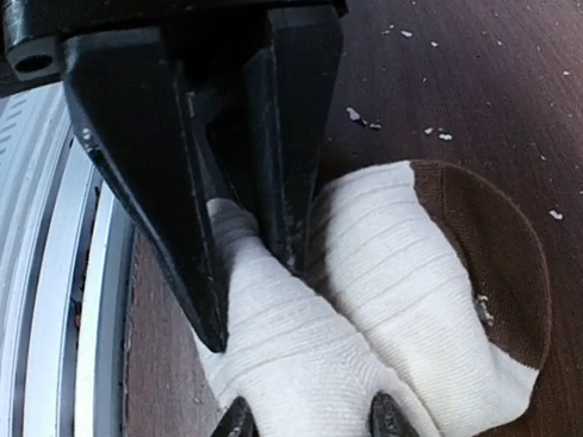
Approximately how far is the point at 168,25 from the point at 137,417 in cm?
12.0

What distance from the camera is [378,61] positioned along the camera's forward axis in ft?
0.554

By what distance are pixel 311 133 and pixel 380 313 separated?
0.153 ft

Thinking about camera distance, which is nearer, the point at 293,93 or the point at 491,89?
the point at 293,93

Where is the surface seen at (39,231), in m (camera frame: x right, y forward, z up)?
(-0.121, 0.171, -0.008)

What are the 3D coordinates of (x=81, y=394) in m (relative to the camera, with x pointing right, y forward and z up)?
(-0.078, 0.128, -0.066)

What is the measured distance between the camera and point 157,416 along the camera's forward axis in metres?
0.119

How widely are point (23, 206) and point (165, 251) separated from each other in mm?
151

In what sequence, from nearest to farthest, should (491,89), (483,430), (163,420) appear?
(483,430), (163,420), (491,89)

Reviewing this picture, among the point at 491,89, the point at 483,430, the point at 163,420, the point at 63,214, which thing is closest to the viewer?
the point at 483,430

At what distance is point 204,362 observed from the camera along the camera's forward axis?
103 millimetres

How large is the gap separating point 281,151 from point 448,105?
0.297 feet

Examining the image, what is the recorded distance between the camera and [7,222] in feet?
0.583

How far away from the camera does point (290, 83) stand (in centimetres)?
8.7

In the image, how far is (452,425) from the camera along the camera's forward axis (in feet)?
0.280

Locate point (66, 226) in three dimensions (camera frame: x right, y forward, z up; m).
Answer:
(-0.104, 0.168, -0.005)

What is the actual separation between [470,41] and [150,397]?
19.7cm

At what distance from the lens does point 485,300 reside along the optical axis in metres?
0.110

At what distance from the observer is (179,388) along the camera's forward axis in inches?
4.82

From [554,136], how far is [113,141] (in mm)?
148

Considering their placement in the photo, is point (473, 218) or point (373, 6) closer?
point (473, 218)

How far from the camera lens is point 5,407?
13.0 centimetres

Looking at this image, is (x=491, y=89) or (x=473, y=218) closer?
(x=473, y=218)
